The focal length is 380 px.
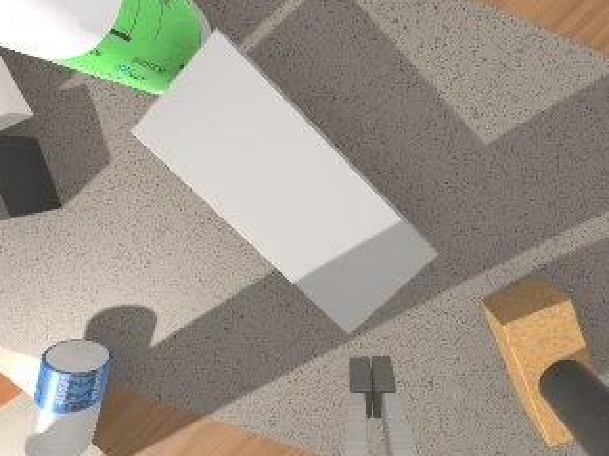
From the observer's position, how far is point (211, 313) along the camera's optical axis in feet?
0.760

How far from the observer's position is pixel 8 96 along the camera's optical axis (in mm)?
212

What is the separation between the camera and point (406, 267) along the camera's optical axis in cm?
16.7

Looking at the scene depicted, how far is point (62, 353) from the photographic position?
8.93 inches

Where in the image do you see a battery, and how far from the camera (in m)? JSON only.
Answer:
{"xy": [67, 401], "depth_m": 0.218}

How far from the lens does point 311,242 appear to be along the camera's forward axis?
0.562 feet

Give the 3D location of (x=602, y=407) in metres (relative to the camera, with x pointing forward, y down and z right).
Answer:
(0.138, 0.072, 0.121)

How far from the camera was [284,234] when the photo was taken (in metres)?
0.172

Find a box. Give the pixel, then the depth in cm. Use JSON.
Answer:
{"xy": [282, 184], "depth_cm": 16.8}

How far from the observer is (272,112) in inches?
6.43

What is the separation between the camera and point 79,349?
234mm

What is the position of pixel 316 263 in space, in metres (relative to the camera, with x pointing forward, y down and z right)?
(0.173, 0.016, 0.008)
